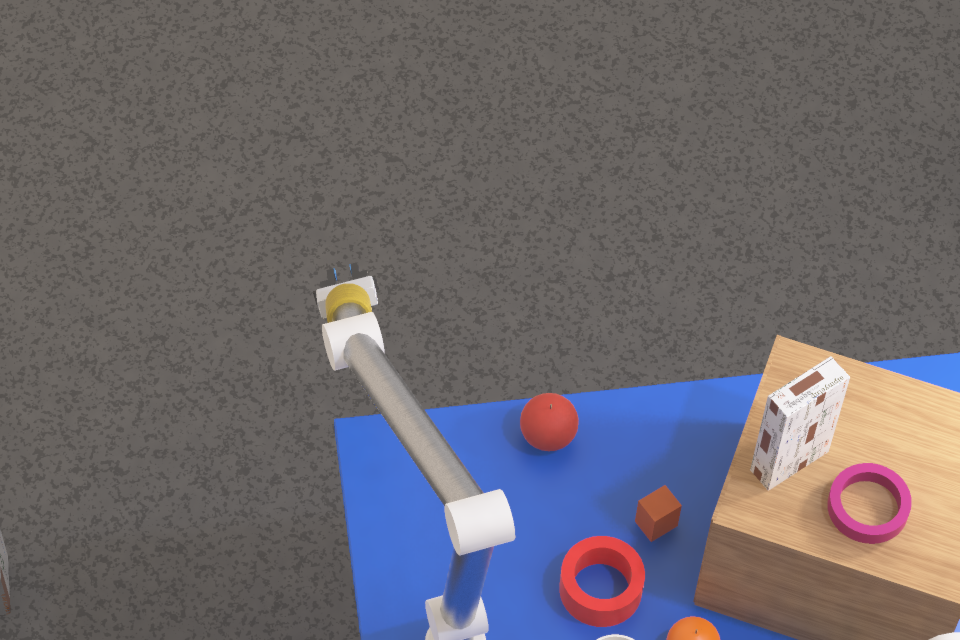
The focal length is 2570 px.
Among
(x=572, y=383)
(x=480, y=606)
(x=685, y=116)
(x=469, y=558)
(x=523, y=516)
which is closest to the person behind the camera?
(x=469, y=558)

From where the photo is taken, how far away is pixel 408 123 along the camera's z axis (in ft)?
15.828

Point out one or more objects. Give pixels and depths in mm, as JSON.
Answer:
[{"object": "box", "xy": [799, 423], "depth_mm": 3135}]

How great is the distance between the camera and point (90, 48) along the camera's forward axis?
4.898 meters

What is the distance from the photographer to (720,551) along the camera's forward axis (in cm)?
327.7

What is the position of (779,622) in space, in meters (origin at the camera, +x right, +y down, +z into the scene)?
(0.393, 0.397, 3.377)

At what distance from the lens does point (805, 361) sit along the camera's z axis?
3.353 meters

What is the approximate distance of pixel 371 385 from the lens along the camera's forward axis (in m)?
3.169

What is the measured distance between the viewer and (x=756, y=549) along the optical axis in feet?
10.629

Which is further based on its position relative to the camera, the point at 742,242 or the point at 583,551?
the point at 742,242

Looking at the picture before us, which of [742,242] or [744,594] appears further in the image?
[742,242]

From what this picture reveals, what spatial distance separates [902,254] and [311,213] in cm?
108.3

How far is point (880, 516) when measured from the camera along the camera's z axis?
127.32 inches

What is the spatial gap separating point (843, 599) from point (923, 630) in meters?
0.108

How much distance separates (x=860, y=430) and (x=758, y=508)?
0.590ft

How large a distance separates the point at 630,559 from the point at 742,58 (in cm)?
176.0

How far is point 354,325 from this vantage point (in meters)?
3.257

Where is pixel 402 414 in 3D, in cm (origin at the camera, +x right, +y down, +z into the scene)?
(-9.3, 11.4, 309.8)
